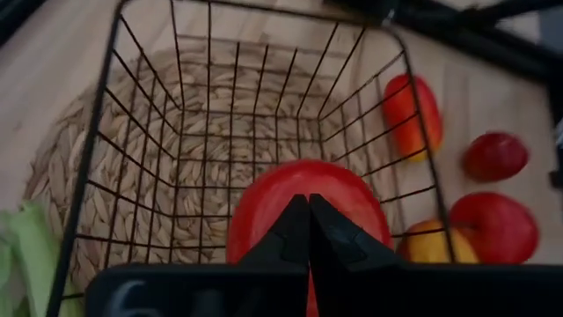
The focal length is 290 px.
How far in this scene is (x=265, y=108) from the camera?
33.6cm

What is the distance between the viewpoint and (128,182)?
273mm

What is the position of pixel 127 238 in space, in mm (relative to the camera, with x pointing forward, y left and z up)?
(257, 142, -70)

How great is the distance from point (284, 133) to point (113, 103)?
18.5cm

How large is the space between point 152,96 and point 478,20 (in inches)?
18.36

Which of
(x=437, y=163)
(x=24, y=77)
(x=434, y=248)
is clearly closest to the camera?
(x=434, y=248)

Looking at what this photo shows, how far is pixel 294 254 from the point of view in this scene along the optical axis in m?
0.062

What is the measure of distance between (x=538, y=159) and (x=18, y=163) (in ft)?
2.128

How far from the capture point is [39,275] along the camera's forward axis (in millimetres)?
206

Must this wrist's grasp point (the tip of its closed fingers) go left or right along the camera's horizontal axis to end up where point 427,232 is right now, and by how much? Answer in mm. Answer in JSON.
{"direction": "right", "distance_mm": 124}

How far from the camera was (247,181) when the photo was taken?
0.981 ft

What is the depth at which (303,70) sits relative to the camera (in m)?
0.372

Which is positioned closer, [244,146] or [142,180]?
[142,180]

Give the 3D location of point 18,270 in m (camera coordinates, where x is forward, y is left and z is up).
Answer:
(0.212, 0.199, -0.082)

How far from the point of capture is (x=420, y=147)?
328 mm

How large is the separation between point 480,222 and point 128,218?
347mm

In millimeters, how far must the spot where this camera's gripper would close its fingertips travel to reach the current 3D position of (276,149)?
213

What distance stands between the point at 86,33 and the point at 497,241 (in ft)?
1.641

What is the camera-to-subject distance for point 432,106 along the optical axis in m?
0.336

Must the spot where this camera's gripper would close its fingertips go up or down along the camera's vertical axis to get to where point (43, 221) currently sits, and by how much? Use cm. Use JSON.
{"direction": "down", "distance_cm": 2.7}

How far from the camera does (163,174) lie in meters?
0.283

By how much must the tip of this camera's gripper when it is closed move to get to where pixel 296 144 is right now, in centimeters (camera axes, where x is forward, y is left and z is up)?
(21.7, -0.4, 3.8)

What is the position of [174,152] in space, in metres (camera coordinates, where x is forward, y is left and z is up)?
(0.294, 0.113, 0.009)

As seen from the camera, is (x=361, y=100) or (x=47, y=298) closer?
(x=47, y=298)

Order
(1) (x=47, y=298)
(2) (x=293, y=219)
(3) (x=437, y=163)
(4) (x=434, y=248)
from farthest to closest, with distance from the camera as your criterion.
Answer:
(3) (x=437, y=163)
(4) (x=434, y=248)
(1) (x=47, y=298)
(2) (x=293, y=219)

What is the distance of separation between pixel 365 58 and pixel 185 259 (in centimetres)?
35.1

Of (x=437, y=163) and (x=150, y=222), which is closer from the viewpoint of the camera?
(x=150, y=222)
